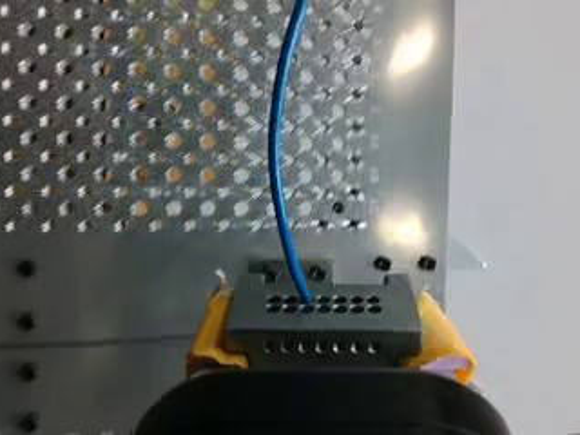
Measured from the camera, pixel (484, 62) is thirty-five centimetres away.
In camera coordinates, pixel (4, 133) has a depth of thirty-two centimetres.
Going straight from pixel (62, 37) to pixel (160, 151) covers eight centimetres.
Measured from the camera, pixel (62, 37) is thirty-two centimetres away.
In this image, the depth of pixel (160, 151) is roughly thirty-three centimetres.
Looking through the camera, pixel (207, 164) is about thirty-three centimetres away.
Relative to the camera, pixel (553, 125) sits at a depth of thirty-six centimetres.
